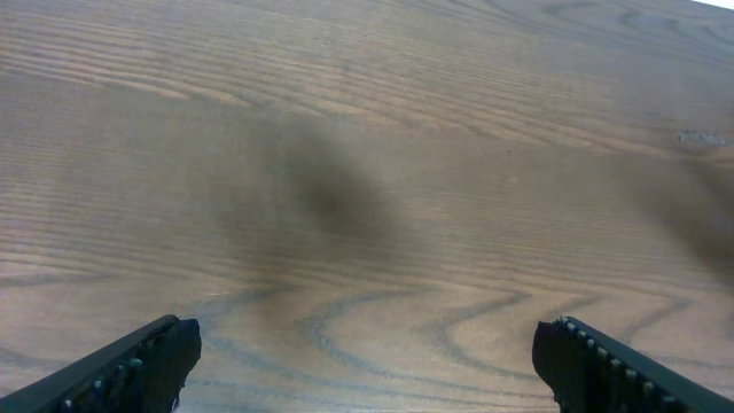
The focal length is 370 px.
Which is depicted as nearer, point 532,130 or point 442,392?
point 442,392

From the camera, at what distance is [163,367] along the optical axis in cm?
8.5

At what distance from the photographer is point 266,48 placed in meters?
0.416

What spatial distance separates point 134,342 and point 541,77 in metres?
0.537

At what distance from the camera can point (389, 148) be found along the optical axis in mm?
397

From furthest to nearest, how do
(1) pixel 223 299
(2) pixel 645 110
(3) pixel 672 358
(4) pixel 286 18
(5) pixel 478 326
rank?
(2) pixel 645 110, (4) pixel 286 18, (3) pixel 672 358, (5) pixel 478 326, (1) pixel 223 299

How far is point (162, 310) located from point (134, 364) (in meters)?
0.254

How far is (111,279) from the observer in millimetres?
295

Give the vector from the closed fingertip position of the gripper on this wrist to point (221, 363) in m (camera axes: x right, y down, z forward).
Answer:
(-0.114, 0.087, 0.193)

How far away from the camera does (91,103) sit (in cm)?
34.9

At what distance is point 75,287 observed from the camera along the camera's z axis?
0.288 m

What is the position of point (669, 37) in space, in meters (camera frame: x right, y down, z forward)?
(0.477, -0.271, 0.588)

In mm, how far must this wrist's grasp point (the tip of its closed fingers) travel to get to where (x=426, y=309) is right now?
255

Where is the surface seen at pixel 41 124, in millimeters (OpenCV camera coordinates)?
(-296, -75, 332)

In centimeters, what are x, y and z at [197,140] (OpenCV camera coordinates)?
(-16.5, -6.4, 35.6)

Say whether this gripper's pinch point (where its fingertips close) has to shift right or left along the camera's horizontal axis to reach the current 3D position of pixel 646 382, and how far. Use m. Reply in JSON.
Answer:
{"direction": "right", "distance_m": 0.048}

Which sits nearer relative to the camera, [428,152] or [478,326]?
[478,326]

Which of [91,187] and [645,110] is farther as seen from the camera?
[645,110]

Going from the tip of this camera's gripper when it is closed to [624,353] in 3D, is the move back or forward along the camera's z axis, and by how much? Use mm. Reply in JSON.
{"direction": "back", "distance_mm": 24}

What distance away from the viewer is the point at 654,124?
1.641 ft

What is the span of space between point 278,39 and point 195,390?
0.362 metres

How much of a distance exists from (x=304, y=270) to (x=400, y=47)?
300 mm

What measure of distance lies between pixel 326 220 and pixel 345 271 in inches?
2.01

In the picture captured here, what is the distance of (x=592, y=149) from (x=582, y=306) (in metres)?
0.202

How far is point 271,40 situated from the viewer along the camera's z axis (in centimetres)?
42.2

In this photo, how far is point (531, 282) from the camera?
0.369 metres

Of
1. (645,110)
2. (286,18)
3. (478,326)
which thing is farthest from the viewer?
(645,110)
